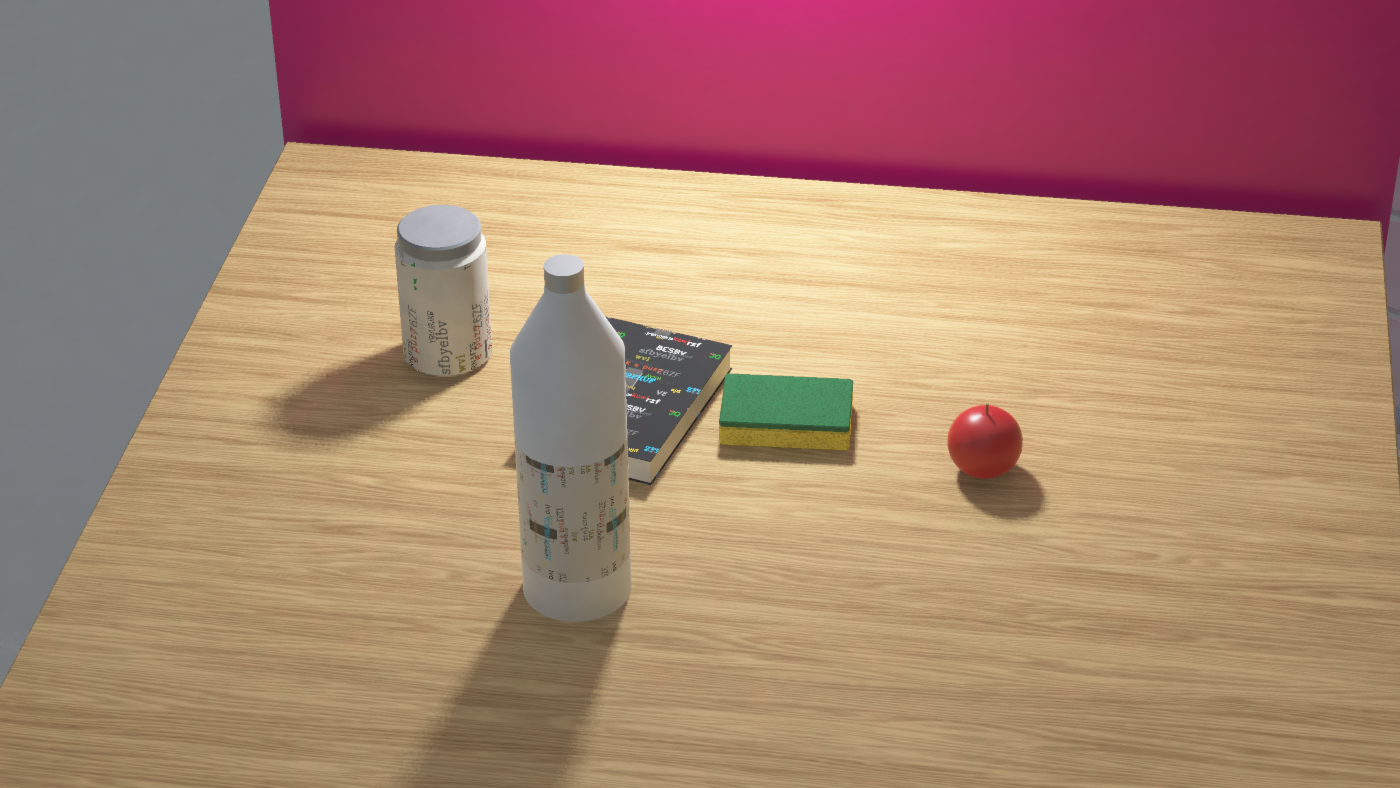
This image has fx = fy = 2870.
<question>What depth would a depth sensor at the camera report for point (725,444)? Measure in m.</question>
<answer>Point (725,444) sits 2.48 metres from the camera.</answer>
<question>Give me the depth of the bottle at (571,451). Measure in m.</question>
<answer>The depth of the bottle at (571,451) is 2.19 metres.</answer>
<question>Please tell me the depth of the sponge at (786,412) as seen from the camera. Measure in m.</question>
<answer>The sponge at (786,412) lies at roughly 2.47 metres from the camera.</answer>
